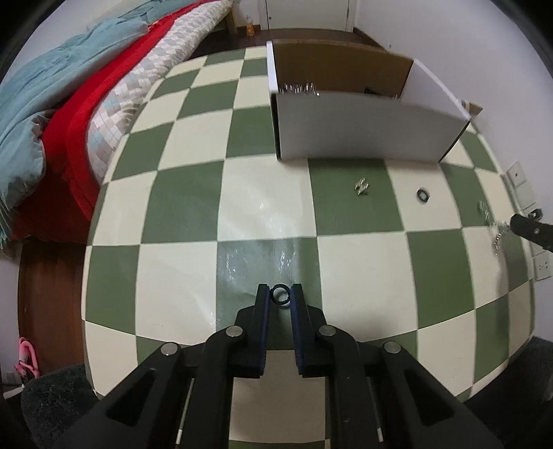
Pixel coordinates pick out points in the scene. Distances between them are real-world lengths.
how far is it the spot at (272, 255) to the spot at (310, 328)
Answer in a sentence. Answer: The real-world distance between the spot at (272, 255) and the spot at (310, 328) is approximately 76 mm.
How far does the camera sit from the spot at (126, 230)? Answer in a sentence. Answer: In this image, the depth of the spot at (126, 230) is roughly 162 mm.
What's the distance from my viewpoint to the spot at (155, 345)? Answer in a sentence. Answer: Looking through the camera, the spot at (155, 345) is about 128 mm away.
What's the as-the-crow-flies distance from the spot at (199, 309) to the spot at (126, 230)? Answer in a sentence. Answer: In the real scene, the spot at (199, 309) and the spot at (126, 230) are separated by 107 mm, point to point.
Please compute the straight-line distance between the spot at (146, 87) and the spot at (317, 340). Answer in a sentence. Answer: The real-world distance between the spot at (146, 87) and the spot at (317, 340) is approximately 494 mm.
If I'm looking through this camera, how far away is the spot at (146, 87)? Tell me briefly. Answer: The spot at (146, 87) sits 291 mm from the camera.
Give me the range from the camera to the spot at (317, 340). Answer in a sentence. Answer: Looking through the camera, the spot at (317, 340) is about 73 mm away.
